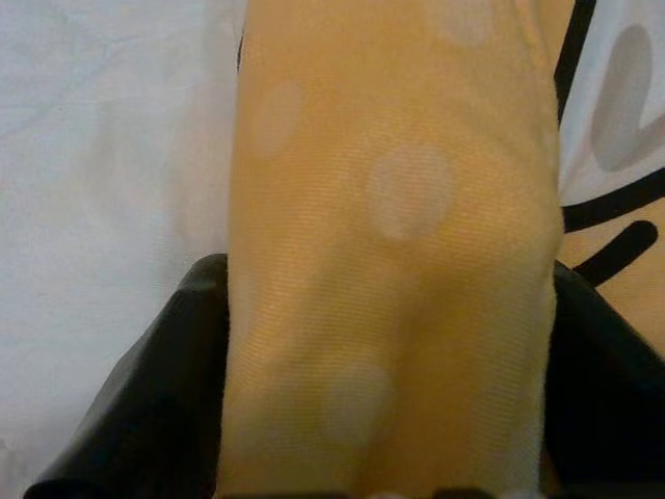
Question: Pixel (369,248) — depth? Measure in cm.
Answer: 5.7 centimeters

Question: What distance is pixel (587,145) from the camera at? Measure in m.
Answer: 0.098 meters

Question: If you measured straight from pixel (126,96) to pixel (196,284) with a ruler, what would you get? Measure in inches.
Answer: 3.2 inches

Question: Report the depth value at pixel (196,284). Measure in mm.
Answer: 74 millimeters

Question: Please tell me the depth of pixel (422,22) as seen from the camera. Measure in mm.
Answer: 63 millimeters

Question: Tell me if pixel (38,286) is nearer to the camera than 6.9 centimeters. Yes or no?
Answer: no

